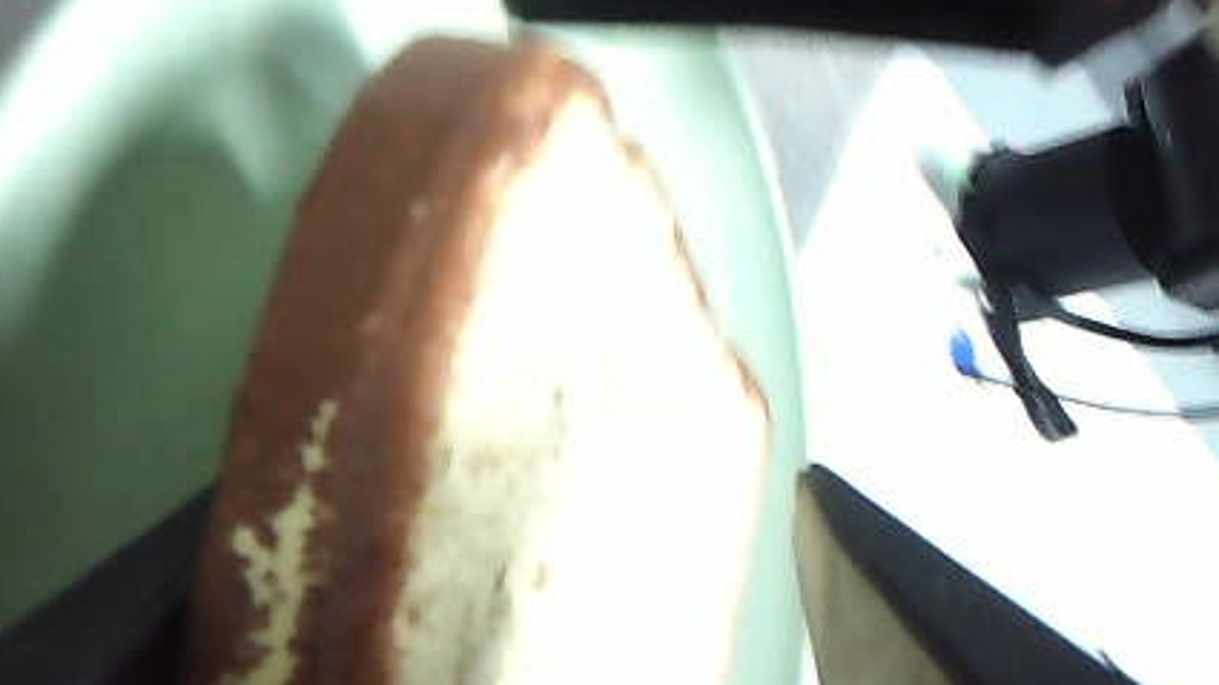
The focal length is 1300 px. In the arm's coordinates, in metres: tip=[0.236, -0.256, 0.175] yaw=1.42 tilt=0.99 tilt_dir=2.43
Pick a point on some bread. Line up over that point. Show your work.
Bread: at (471, 577)
Spot straight below the gripper: (539, 506)
Offset right in the picture ≈ -0.020 m
Offset up in the picture ≈ -0.010 m
Picture right, in the arm's axes = (cos(yaw), sin(yaw)) = (cos(1.42), sin(1.42)) = (0.150, 0.989)
Picture up, in the arm's axes = (-sin(yaw), cos(yaw)) = (-0.989, 0.150)
Move = offset right * picture right + offset up * picture up = -0.020 * (0.150, 0.989) + (-0.010) * (-0.989, 0.150) = (0.007, -0.021) m
Target = tip + move = (0.236, -0.256) + (0.007, -0.021) = (0.243, -0.277) m
Distance to move = sqrt(0.007^2 + (-0.021)^2) = 0.022 m
Lined up to begin with (within 0.02 m)? 0.022 >= 0.02, so no
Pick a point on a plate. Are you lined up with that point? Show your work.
Plate: at (32, 399)
Spot straight below the gripper: (539, 506)
Offset right in the picture ≈ -0.040 m
Offset up in the picture ≈ 0.009 m
Picture right, in the arm's axes = (cos(yaw), sin(yaw)) = (cos(1.42), sin(1.42)) = (0.150, 0.989)
Picture up, in the arm's axes = (-sin(yaw), cos(yaw)) = (-0.989, 0.150)
Move = offset right * picture right + offset up * picture up = -0.040 * (0.150, 0.989) + 0.009 * (-0.989, 0.150) = (-0.015, -0.038) m
Target = tip + move = (0.236, -0.256) + (-0.015, -0.038) = (0.221, -0.294) m
Distance to move = sqrt((-0.015)^2 + (-0.038)^2) = 0.041 m
Lined up (within 0.02 m)? 0.041 >= 0.02, so no
